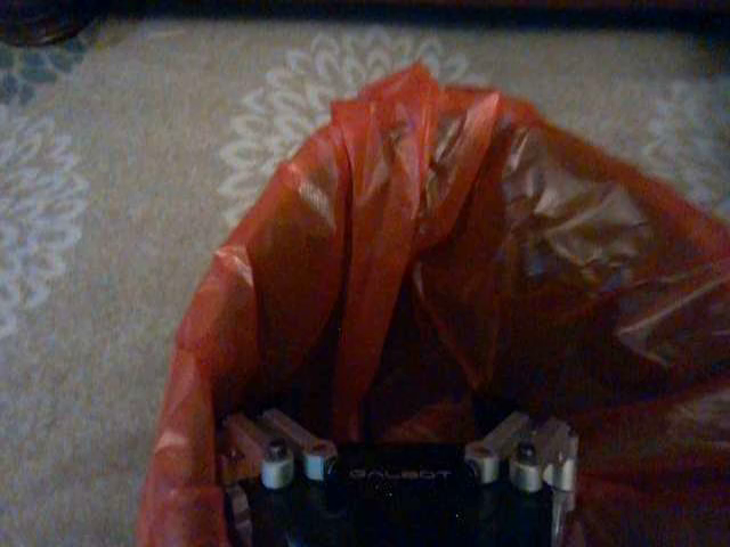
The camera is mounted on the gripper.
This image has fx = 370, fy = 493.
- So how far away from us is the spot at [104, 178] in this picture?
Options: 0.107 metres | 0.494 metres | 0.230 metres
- 0.494 metres
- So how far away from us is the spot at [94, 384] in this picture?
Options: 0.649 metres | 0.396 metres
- 0.396 metres
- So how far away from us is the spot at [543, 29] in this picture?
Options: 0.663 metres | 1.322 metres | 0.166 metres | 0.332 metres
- 0.663 metres
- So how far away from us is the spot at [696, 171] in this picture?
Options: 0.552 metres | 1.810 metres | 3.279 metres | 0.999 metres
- 0.552 metres
